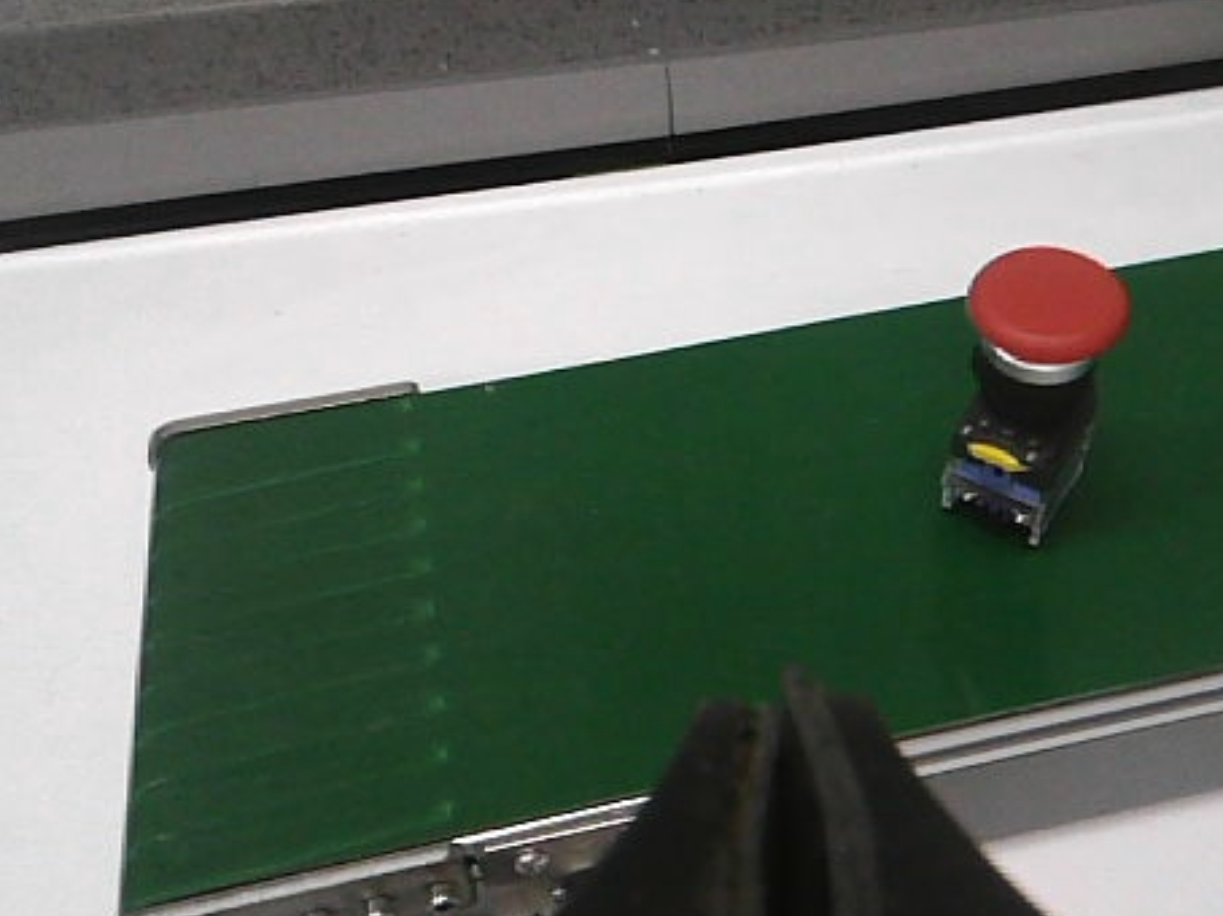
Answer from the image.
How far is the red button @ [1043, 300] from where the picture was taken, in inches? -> 12.1 in
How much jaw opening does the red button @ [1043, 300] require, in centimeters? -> 3.6 cm
